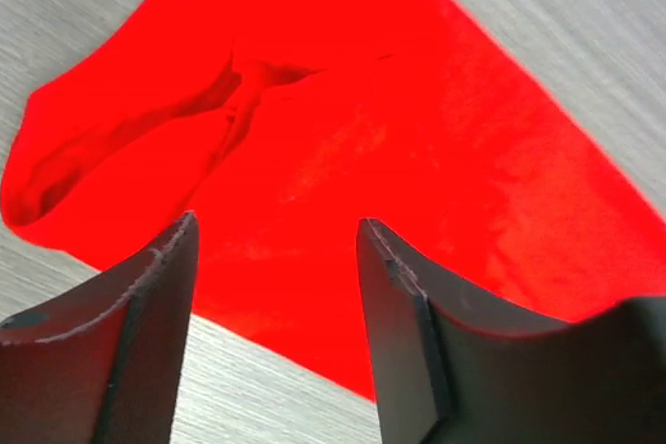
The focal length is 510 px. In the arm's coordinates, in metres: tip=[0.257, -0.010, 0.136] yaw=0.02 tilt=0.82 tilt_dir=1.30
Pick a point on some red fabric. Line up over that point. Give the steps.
Red fabric: at (296, 89)
Spot straight below the gripper: (216, 180)
Error right in the image ≈ 0.042 m
Error up in the image ≈ 0.047 m
Image right, in the arm's axes = (cos(yaw), sin(yaw)) = (cos(0.02), sin(0.02)) = (1.000, 0.020)
Image up, in the arm's axes = (-sin(yaw), cos(yaw)) = (-0.020, 1.000)
Move = error right · image right + error up · image up = 0.042 · (1.000, 0.020) + 0.047 · (-0.020, 1.000) = (0.041, 0.048) m
Goal = tip + move = (0.257, -0.010) + (0.041, 0.048) = (0.298, 0.038) m
Distance to move = √(0.041² + 0.048²) = 0.063 m
Lined up before moving (within 0.02 m)? 0.063 ≥ 0.02, so no
